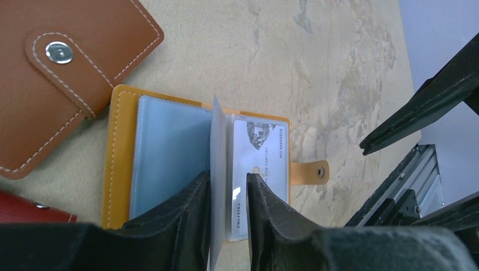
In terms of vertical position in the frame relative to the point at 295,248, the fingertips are further up.
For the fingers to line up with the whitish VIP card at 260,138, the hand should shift 2.2cm to the right.
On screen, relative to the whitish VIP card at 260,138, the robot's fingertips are lower.
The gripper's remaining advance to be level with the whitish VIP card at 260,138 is 5.2cm.
